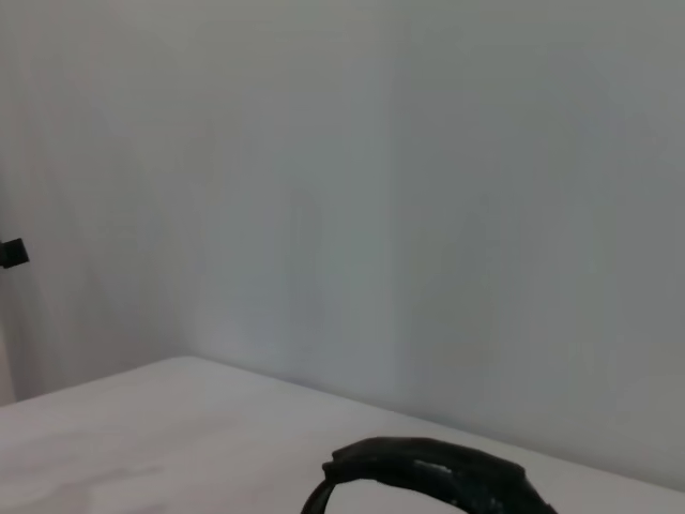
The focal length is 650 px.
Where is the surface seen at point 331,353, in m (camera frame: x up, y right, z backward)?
(-0.106, -0.021, -0.719)

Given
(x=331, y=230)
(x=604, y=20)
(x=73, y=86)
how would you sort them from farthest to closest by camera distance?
(x=73, y=86) > (x=331, y=230) > (x=604, y=20)

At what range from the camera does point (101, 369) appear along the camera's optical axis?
1185 mm

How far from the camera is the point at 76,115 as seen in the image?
101.9 centimetres

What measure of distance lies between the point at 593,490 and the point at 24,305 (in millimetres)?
1279

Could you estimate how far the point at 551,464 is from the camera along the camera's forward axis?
511 mm

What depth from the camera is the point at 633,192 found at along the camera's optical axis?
453 mm

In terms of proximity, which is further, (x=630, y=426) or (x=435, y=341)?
(x=435, y=341)

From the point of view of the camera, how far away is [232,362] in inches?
33.99

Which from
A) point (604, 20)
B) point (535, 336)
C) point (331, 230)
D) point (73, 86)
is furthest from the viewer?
point (73, 86)

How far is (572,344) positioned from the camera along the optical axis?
509 mm

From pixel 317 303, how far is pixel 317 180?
5.45 inches

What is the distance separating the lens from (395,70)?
57.6cm

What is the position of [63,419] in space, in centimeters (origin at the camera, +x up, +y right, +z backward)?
(-18.0, -32.1, -73.4)

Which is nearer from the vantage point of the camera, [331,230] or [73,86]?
[331,230]

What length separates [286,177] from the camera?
0.710 meters

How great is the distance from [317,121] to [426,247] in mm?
178

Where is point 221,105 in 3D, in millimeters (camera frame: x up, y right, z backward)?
(180, -151, -762)

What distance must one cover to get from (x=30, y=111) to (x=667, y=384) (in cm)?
108.0

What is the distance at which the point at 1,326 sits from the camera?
5.078 feet

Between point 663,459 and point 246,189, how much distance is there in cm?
50.8

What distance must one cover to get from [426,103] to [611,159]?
16.8 centimetres
